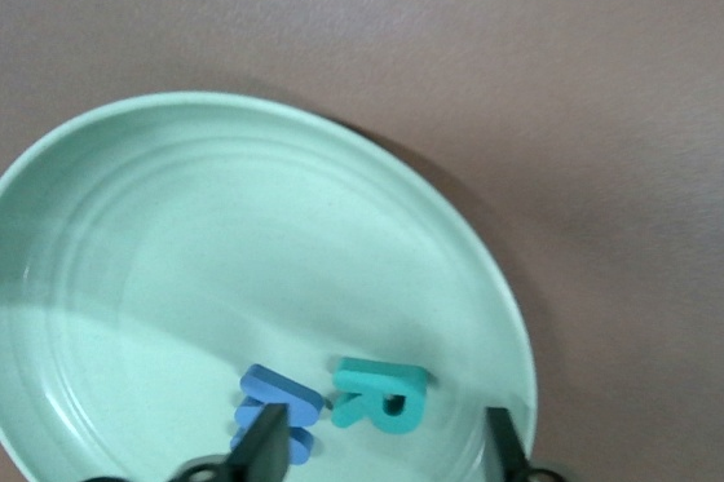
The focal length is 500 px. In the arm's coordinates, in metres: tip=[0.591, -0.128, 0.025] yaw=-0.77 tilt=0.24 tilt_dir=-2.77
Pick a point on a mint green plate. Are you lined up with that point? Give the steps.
Mint green plate: at (194, 237)
Where the gripper would land: (394, 409)
Error right in the picture ≈ -0.070 m
Error up in the picture ≈ 0.063 m
Picture right, in the arm's axes = (cos(yaw), sin(yaw)) = (cos(-0.77), sin(-0.77)) = (0.718, -0.696)
Picture up, in the arm's axes = (-sin(yaw), cos(yaw)) = (0.696, 0.718)
Move = error right · picture right + error up · picture up = -0.070 · (0.718, -0.696) + 0.063 · (0.696, 0.718) = (-0.006, 0.094) m
New position = tip + move = (0.591, -0.128) + (-0.006, 0.094) = (0.585, -0.034) m
Length of the move = √((-0.006)² + 0.094²) = 0.094 m
Lined up (within 0.02 m)? 0.094 ≥ 0.02, so no
